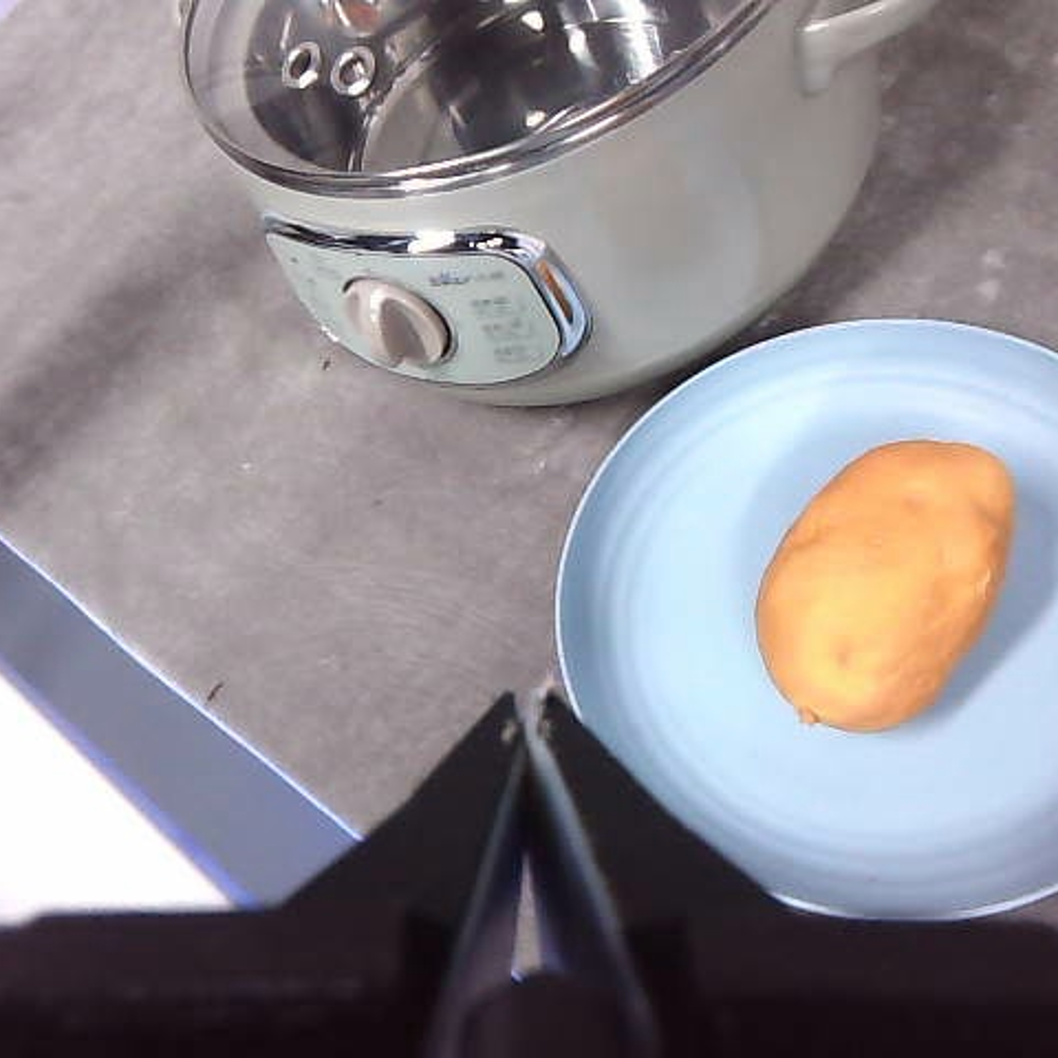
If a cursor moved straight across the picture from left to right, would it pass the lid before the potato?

Yes

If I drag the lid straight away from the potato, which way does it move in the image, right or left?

Left

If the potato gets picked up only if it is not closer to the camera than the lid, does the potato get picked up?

No

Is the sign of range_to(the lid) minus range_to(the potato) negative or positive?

Positive

